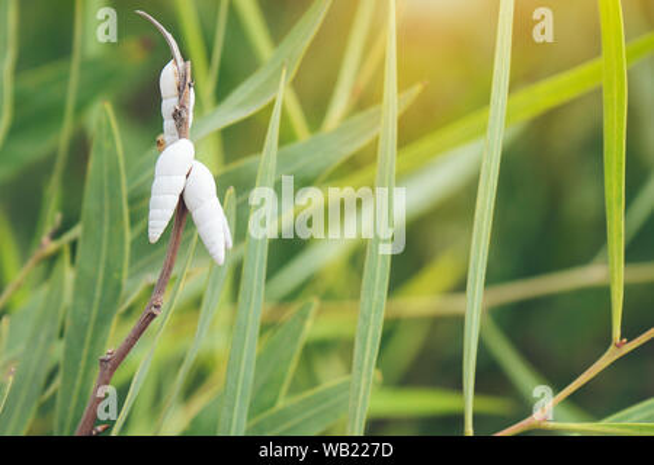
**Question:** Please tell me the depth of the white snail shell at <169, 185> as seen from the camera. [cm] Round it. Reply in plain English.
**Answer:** The white snail shell at <169, 185> has a depth from the camera of 24 cm.

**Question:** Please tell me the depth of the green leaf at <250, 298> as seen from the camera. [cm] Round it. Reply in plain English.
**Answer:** The green leaf at <250, 298> has a depth from the camera of 28 cm.

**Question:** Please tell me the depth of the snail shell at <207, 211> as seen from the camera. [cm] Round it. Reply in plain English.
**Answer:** The snail shell at <207, 211> has a depth from the camera of 25 cm.

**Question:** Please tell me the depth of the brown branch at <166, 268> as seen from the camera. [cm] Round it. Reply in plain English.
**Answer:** The brown branch at <166, 268> has a depth from the camera of 25 cm.

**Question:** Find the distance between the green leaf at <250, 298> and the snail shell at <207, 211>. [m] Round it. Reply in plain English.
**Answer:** Between the green leaf at <250, 298> and the snail shell at <207, 211>, the distance is 0.04 m.

